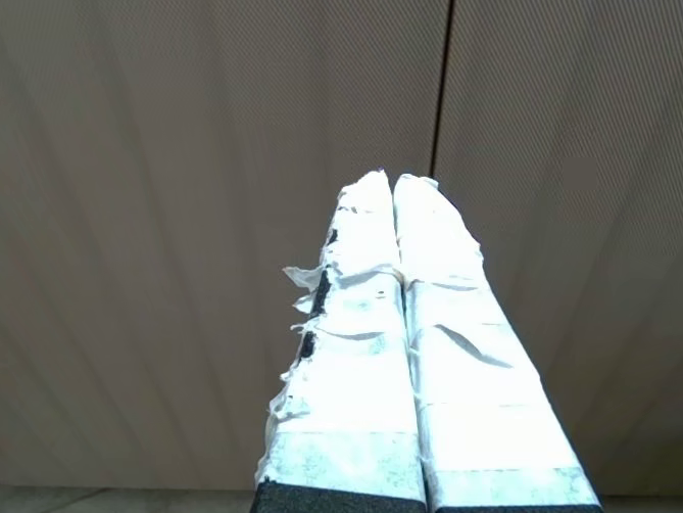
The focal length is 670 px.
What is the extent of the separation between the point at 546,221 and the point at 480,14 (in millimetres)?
131

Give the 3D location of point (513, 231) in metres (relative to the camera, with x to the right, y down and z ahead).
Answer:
(0.091, -0.013, 0.355)

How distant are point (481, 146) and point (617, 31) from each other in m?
0.076

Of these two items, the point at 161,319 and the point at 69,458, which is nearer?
the point at 161,319

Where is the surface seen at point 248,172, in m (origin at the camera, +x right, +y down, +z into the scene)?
(-0.046, -0.041, 0.324)

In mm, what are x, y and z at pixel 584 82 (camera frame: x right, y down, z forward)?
(102, -73, 278)

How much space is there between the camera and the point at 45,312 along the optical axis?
433 mm

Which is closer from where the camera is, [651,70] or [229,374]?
[651,70]

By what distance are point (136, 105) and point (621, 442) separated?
0.491 m

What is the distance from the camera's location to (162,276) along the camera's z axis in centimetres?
39.7

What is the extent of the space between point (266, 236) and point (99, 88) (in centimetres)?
11.8

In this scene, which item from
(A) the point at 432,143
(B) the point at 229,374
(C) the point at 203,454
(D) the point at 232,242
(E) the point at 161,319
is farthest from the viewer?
(C) the point at 203,454

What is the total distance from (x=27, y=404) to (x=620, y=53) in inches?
20.03

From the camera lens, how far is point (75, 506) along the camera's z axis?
74.2 centimetres

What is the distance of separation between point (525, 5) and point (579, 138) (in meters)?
0.077

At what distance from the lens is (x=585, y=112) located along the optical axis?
29.1 centimetres

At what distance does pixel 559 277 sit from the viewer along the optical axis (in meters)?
0.386

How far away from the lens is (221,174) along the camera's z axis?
32.6 cm

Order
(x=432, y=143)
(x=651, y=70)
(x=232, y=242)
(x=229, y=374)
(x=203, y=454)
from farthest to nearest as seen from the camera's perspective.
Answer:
(x=203, y=454) > (x=229, y=374) > (x=232, y=242) > (x=432, y=143) > (x=651, y=70)

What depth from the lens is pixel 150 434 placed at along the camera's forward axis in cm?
58.6

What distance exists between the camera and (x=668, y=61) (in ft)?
0.884

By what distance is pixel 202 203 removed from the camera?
344mm

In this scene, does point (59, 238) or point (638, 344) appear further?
point (638, 344)
